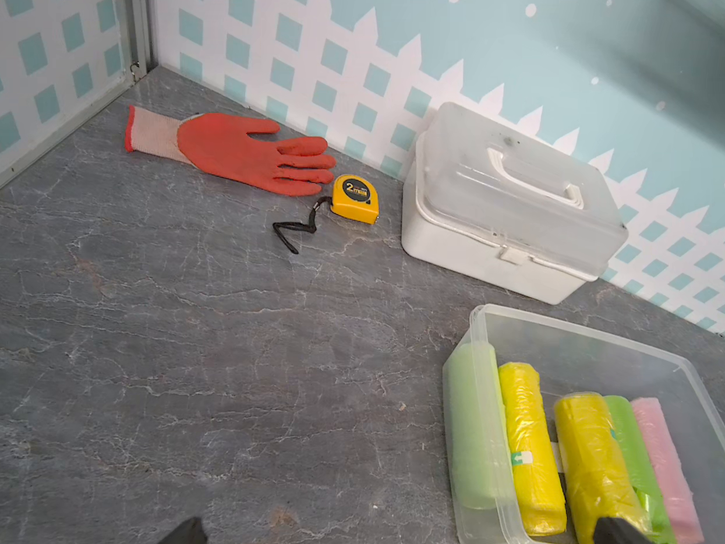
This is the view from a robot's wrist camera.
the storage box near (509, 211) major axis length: 0.269 metres
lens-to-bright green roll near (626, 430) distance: 0.419 metres
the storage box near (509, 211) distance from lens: 0.438 metres
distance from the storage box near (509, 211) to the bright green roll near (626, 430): 0.255 metres
